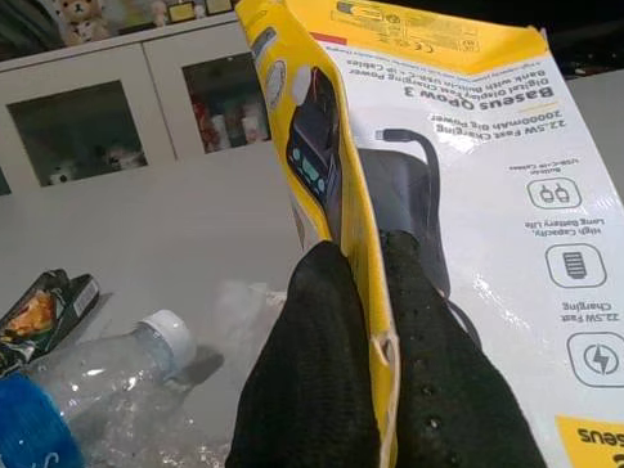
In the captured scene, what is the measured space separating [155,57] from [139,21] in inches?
12.01

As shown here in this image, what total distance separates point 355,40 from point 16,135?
1092 millimetres

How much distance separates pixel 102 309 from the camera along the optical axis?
1.155ft

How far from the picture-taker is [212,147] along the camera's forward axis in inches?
45.38

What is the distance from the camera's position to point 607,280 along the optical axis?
0.116 meters

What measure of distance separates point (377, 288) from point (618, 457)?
0.056 m

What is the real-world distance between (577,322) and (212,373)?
194 mm

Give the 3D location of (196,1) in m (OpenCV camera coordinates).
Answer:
(-0.285, -0.570, 1.269)

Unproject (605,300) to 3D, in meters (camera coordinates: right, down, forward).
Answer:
(0.063, 0.014, 0.113)

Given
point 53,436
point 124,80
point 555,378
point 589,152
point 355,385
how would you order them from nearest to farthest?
point 355,385
point 555,378
point 589,152
point 53,436
point 124,80

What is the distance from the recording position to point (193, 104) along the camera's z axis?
3.572ft

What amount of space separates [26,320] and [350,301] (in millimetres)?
287

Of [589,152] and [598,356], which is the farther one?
[589,152]

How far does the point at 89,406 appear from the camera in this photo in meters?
0.200

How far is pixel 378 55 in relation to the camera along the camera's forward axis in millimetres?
167

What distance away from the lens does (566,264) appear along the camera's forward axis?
0.121m

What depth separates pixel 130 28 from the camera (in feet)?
4.101

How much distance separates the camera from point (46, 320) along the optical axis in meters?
0.310

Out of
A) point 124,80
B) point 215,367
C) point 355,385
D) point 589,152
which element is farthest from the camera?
point 124,80

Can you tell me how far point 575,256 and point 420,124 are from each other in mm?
57

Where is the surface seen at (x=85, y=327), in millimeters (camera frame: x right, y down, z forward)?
(-145, 60, 335)

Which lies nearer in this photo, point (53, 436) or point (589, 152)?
point (589, 152)
